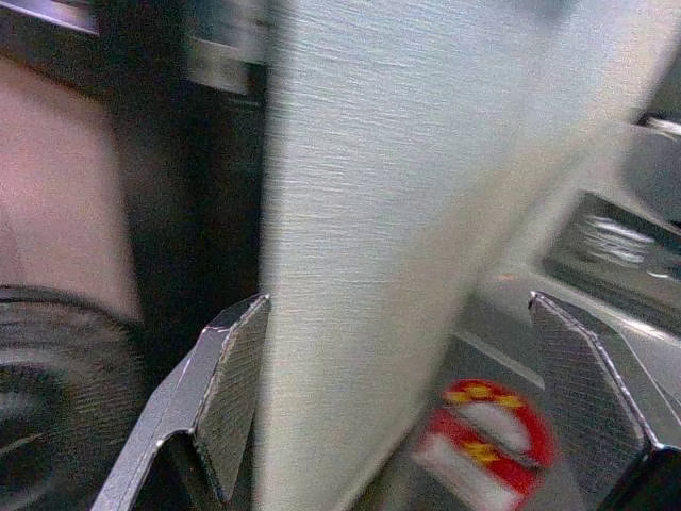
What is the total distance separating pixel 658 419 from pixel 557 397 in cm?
2.9

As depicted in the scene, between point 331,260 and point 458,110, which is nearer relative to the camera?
point 331,260

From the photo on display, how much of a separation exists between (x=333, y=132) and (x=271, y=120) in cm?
5.9

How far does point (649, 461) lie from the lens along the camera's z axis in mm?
66

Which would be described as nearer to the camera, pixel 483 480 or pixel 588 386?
pixel 588 386

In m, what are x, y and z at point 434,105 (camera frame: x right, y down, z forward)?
(0.083, -0.137, 0.403)

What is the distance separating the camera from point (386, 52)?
1.015ft

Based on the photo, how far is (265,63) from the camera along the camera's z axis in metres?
0.239

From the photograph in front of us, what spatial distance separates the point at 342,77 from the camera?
28.5 cm

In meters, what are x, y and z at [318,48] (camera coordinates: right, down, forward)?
(-0.016, -0.122, 0.258)

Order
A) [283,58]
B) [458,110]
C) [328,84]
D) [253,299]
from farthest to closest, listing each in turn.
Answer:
[458,110] → [328,84] → [283,58] → [253,299]

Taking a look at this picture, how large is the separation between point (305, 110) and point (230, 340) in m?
0.217

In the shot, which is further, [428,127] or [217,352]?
[428,127]

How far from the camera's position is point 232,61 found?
237 mm

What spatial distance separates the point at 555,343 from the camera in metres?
0.097

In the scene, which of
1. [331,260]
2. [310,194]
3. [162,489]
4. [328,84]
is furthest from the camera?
[331,260]

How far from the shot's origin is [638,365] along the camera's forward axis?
8.0 cm

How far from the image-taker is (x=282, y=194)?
0.960 feet

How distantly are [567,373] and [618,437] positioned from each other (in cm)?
2.1

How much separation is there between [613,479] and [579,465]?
0.011m

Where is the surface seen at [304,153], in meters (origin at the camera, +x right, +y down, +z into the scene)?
(-0.027, -0.067, 0.292)

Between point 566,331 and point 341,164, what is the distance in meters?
0.255

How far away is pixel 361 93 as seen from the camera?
0.308 metres
